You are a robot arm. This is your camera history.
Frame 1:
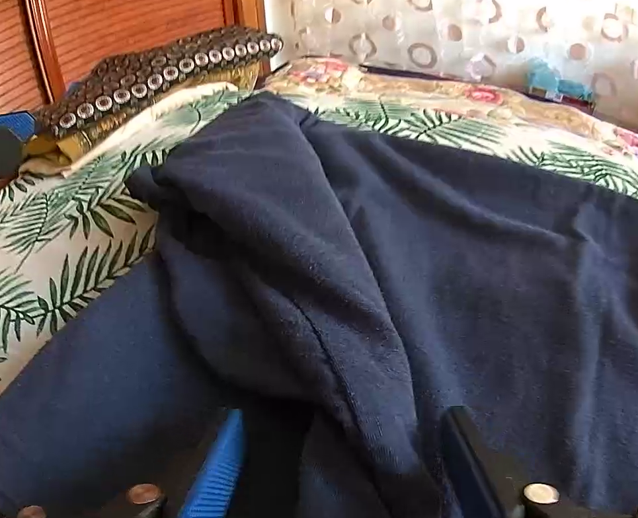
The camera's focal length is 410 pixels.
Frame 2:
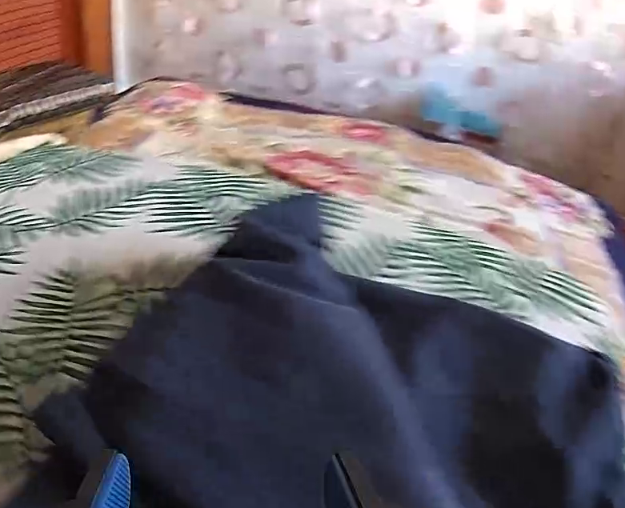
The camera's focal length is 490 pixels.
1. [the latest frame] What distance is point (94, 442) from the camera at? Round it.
15 cm
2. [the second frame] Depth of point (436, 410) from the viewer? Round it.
20 cm
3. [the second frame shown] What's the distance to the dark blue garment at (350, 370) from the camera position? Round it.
18 cm
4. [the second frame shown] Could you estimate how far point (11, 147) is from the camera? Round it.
42 cm
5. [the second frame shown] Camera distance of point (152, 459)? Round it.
14 cm
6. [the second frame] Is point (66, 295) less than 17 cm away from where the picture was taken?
No
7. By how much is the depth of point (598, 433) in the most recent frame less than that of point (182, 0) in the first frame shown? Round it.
82 cm
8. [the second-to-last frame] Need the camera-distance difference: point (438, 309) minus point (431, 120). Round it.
-17 cm
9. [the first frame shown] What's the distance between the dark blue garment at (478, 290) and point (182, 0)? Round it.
127 cm
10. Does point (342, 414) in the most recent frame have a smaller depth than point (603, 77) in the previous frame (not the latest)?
Yes
